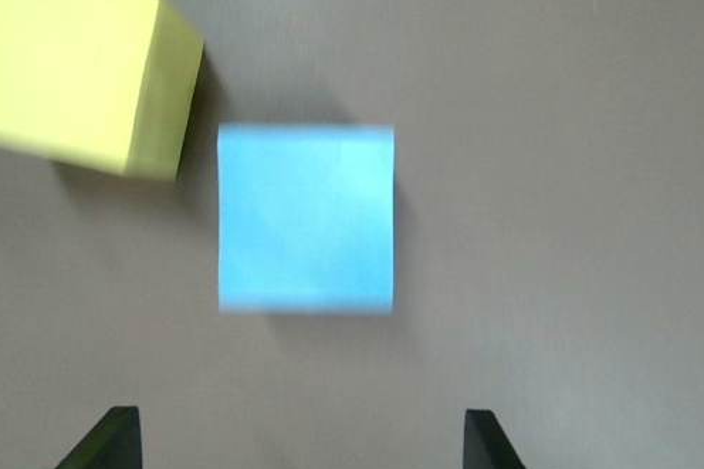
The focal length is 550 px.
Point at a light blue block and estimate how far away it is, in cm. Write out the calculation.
Pixel: (305, 191)
Endpoints: (220, 218), (392, 218)
Apparent size = 392 - 220 = 172 px
Physical size ≈ 5.9 cm
Distance = focal length * physical size / apparent size = 550 * 5.9 / 172 = 18.9 cm
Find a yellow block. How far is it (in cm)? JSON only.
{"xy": [84, 61], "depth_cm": 18.7}
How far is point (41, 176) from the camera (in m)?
0.249
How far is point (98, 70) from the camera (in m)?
0.187
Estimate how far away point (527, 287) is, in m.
0.249
